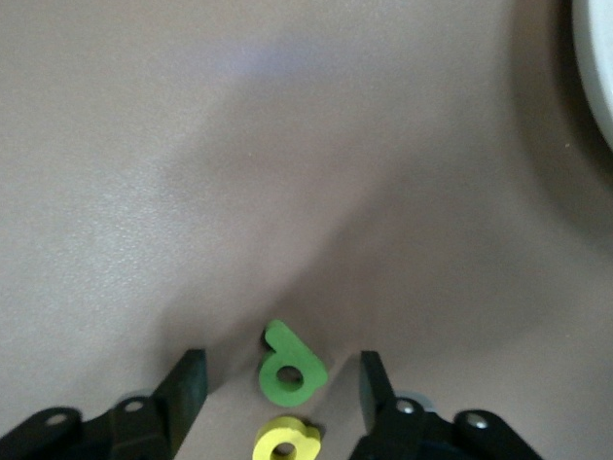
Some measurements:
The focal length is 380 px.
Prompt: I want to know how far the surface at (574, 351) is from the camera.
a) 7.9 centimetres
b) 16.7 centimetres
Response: b) 16.7 centimetres

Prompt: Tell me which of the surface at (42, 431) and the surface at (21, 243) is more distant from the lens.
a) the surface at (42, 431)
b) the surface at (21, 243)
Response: b) the surface at (21, 243)

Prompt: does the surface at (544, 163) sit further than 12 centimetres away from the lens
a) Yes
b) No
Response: a) Yes

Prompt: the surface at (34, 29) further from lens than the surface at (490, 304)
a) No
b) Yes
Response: a) No

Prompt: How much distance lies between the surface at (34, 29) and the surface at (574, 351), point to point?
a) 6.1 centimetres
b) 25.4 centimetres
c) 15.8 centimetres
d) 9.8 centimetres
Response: b) 25.4 centimetres

